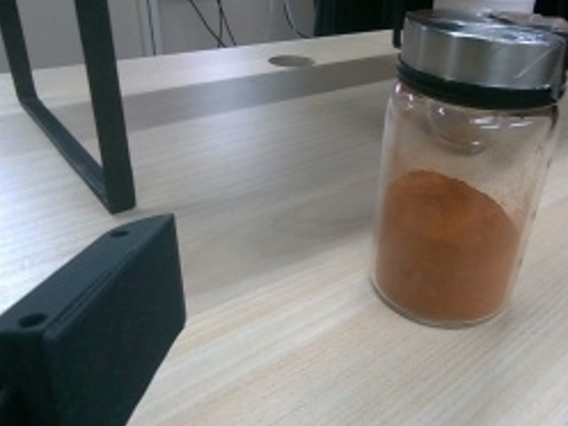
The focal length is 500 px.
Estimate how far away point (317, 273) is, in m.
0.252
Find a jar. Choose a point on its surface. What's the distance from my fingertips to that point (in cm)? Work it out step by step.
Where the fingertips would meet: pixel (399, 230), depth ≈ 11.4 cm
Jar: pixel (470, 122), depth ≈ 17.7 cm
Ahead = object depth − fingertip depth = 17.7 − 11.4 = 6.3 cm
Right of the fingertips ≈ 3.1 cm
Down from the fingertips ≈ -3.4 cm
Distance = √(ahead² + right² + down²) = √(6.3² + 3.1² + (-3.4)²) = 7.8 cm
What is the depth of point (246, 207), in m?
0.306
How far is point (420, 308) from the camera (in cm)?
21.6
